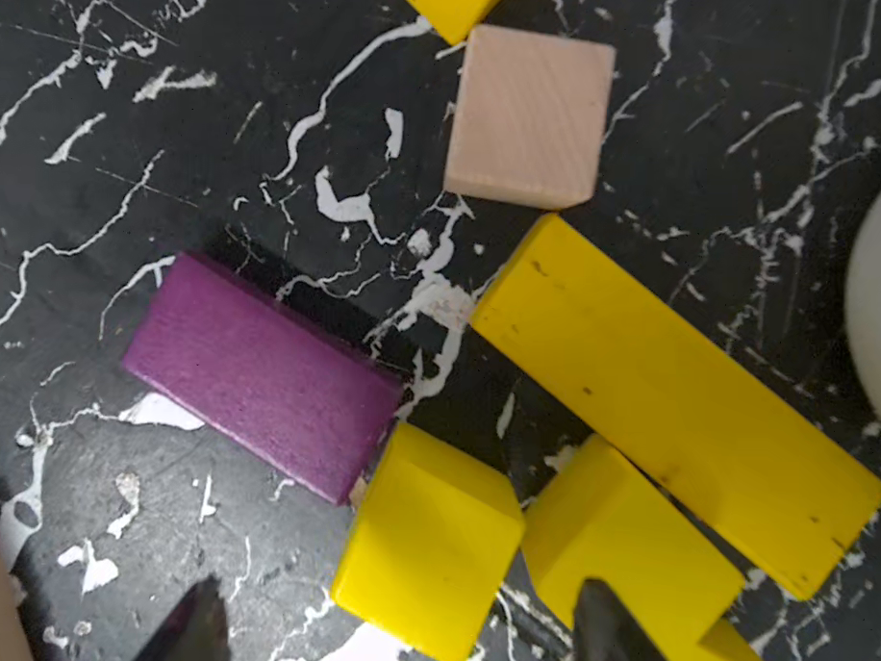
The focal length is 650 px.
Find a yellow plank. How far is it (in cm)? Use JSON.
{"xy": [440, 524], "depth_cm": 12.6}
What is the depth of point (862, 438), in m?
0.15
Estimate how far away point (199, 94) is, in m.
0.16
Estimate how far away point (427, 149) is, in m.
0.16
